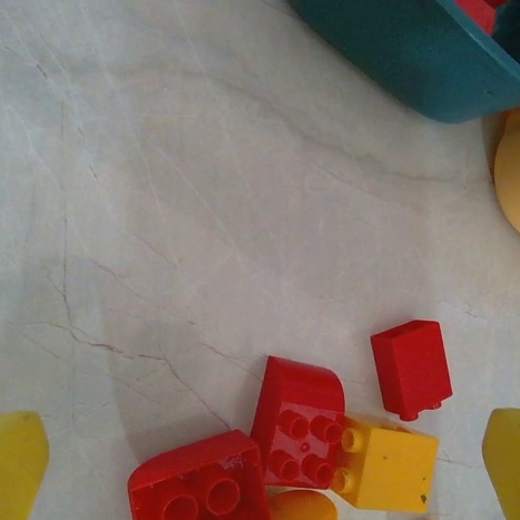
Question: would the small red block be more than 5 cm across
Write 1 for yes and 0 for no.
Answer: 0

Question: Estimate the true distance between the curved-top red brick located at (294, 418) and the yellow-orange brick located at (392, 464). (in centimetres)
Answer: Roughly 4.8 cm.

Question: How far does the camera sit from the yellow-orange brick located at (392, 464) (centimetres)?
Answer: 17.6 cm.

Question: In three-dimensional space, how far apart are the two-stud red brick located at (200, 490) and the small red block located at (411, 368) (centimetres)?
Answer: I'd say 11.0 cm.

